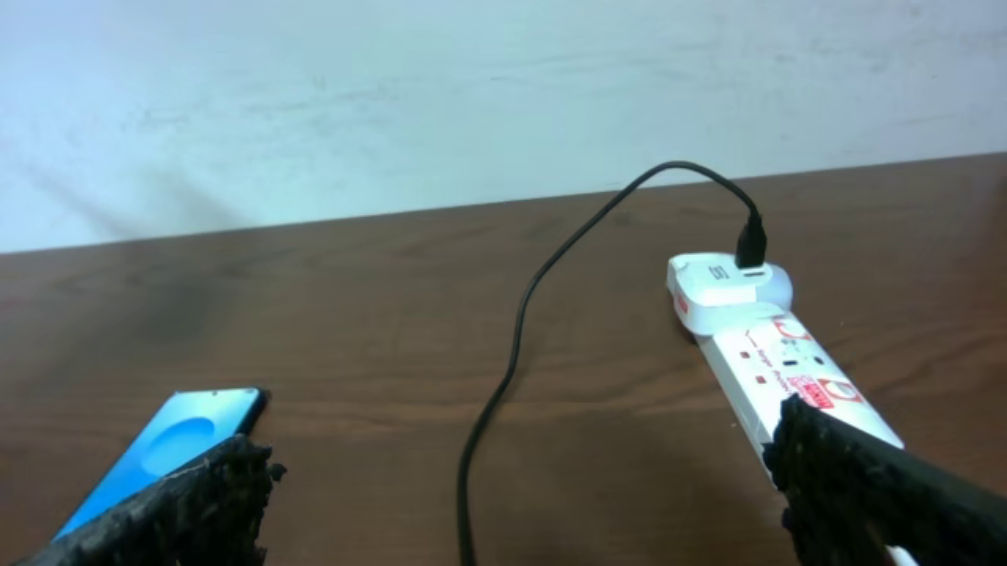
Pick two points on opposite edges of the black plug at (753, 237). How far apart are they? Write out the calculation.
Real size ≈ 3.3 cm
Opposite edges: (748, 266), (757, 215)
Size in the image = √((757 - 748)² + (266 - 215)²) = 52 px
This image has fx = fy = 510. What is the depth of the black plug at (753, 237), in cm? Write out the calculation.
Distance = focal length · real size / size in the image = 510 · 3.3 / 52 = 32.4 cm
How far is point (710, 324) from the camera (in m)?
0.325
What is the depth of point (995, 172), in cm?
53.7
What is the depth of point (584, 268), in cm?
46.7
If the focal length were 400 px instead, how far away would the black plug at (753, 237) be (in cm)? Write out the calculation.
Distance = focal length · real size / size in the image = 400 · 3.3 / 52 = 25.4 cm
